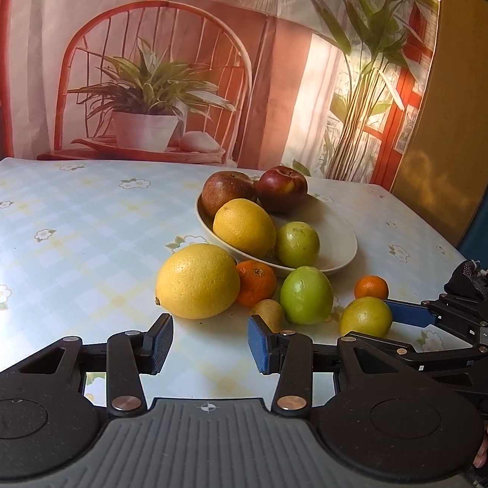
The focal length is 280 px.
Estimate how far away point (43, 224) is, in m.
0.270
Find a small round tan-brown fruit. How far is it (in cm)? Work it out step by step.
Position in the image: (223, 187)
Edges: (201, 200), (251, 180)
Size in pixels = √((251 - 201)² + (200 - 180)²) = 54 px
True size ≈ 5.7 cm
Distance = focal length · true size / size in pixels = 280 · 5.7 / 54 = 29.6 cm
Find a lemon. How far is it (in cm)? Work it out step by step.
Position in the image: (198, 280)
Edges: (156, 281), (239, 281)
Size in pixels = 239 - 156 = 83 px
True size ≈ 5.7 cm
Distance = focal length · true size / size in pixels = 280 · 5.7 / 83 = 19.2 cm
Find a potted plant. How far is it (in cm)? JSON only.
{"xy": [142, 100], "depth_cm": 47.7}
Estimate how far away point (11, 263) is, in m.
0.218
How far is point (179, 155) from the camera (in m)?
0.560
